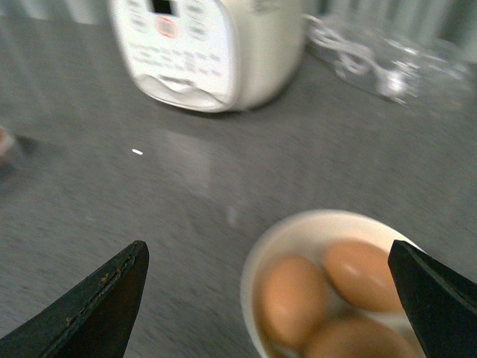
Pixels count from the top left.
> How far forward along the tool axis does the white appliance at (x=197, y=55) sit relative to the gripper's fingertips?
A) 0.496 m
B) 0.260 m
B
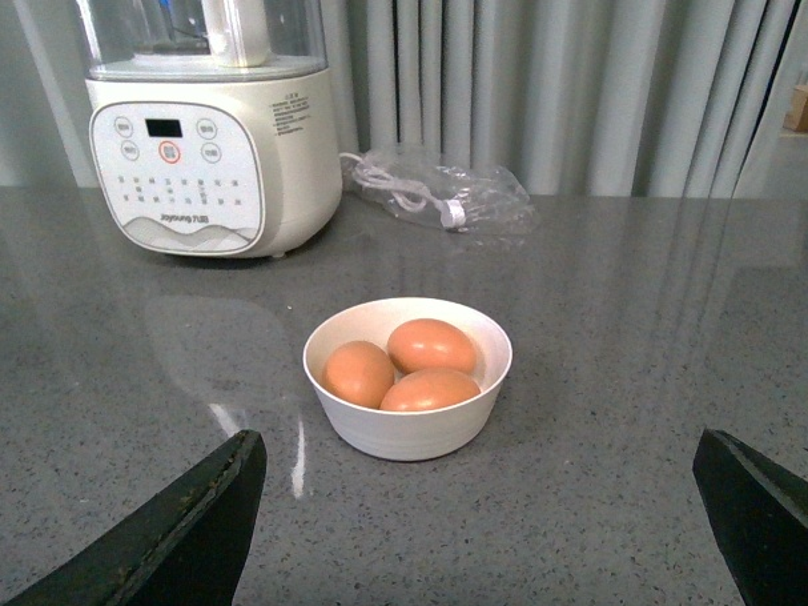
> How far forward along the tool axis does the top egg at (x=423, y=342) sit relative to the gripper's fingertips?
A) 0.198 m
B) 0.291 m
A
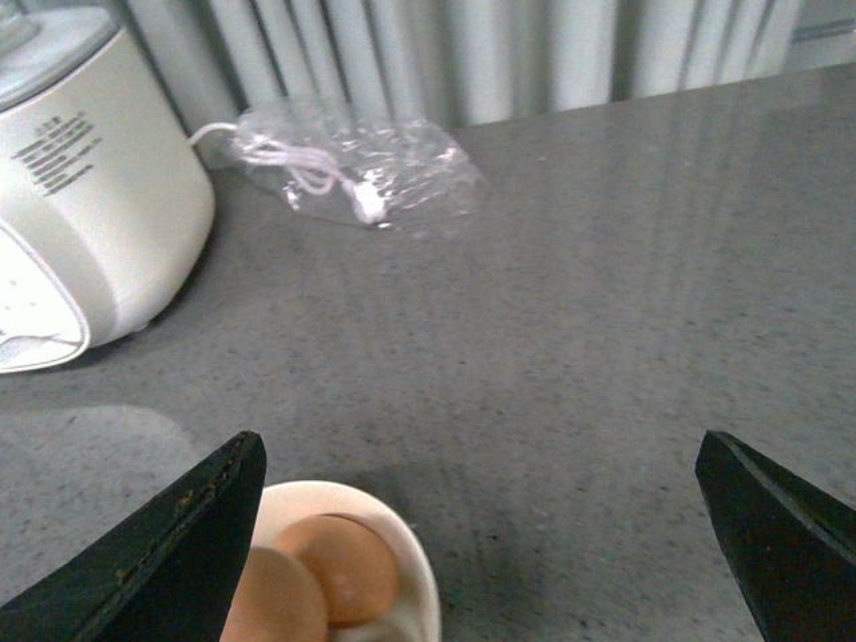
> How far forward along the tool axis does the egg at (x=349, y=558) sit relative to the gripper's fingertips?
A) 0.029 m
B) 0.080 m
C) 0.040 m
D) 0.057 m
D
